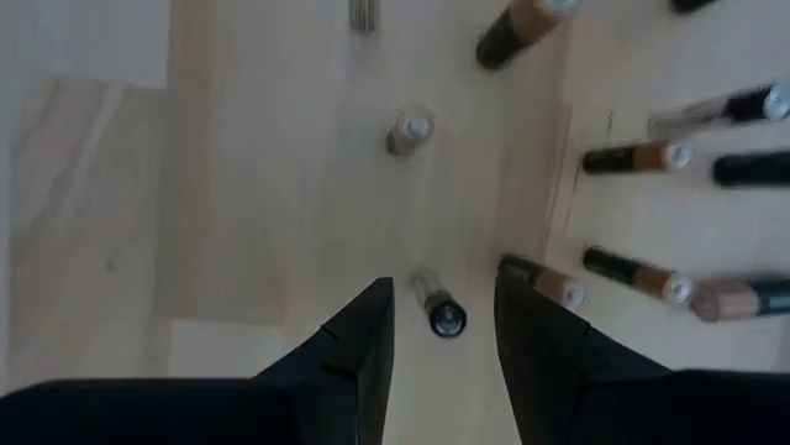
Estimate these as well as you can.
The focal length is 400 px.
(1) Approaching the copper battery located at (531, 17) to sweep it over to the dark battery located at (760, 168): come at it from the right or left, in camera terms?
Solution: left
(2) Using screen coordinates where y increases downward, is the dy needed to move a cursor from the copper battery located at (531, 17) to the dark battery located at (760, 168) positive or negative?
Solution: positive
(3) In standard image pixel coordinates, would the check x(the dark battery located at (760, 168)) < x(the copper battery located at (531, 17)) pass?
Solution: no
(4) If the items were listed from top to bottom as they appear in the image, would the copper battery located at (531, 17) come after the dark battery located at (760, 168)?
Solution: no
